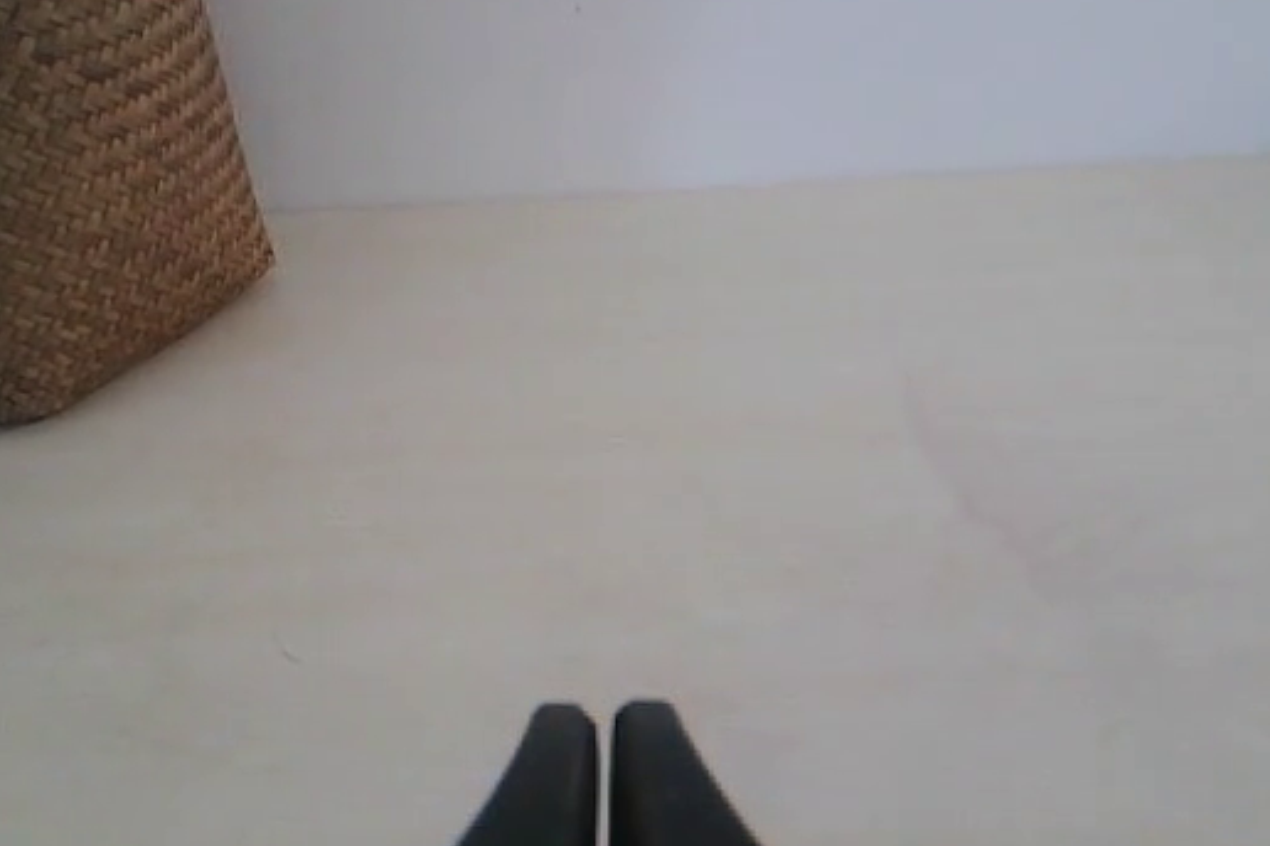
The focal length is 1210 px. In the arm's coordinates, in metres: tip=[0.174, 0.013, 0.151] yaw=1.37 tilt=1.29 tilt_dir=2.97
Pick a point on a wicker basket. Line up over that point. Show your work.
Wicker basket: at (45, 205)
Where the gripper would land: below the picture
Error right in the picture ≈ -0.222 m
Error up in the picture ≈ 0.351 m
Picture right, in the arm's axes = (cos(yaw), sin(yaw)) = (cos(1.37), sin(1.37)) = (0.199, 0.980)
Picture up, in the arm's axes = (-sin(yaw), cos(yaw)) = (-0.980, 0.199)
Move = error right * picture right + error up * picture up = -0.222 * (0.199, 0.980) + 0.351 * (-0.980, 0.199) = (-0.388, -0.148) m
Goal = tip + move = (0.174, 0.013) + (-0.388, -0.148) = (-0.214, -0.135) m
Length of the move = sqrt((-0.388)^2 + (-0.148)^2) = 0.415 m
Lined up to begin with (within 0.02 m)? 0.415 >= 0.02, so no
